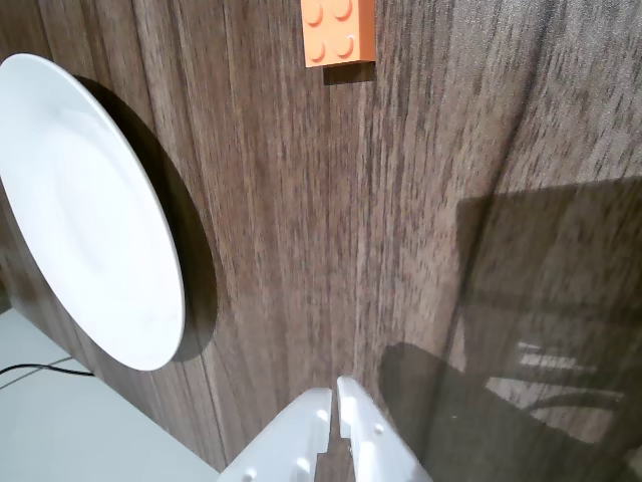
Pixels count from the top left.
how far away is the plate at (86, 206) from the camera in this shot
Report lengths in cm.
Roughly 23.4 cm.
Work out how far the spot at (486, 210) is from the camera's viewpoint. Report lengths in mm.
Roughly 97 mm.
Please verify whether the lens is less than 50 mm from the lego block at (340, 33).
no
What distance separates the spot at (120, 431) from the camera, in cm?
Roughly 37.3 cm.
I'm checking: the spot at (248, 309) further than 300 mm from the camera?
no
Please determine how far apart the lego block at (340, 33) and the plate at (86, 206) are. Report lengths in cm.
I get 20.7 cm.
